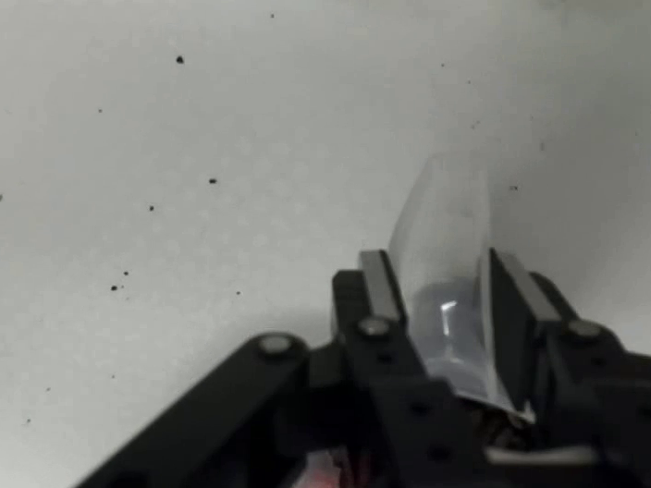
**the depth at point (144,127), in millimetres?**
~293 mm.

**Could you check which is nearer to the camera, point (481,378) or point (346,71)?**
Point (481,378).

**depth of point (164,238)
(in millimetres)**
~308 mm.

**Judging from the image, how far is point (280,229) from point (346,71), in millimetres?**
~73 mm.

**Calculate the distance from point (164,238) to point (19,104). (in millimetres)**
~89 mm.

